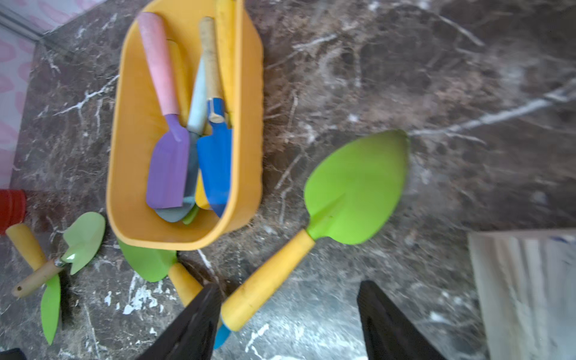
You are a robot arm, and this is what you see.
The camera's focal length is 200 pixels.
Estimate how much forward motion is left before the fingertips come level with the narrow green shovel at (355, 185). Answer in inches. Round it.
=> 4 in.
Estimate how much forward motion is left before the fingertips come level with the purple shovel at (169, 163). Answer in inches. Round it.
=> 6 in.
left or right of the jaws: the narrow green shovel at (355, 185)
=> Right.
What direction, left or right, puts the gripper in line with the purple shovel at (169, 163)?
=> Left.
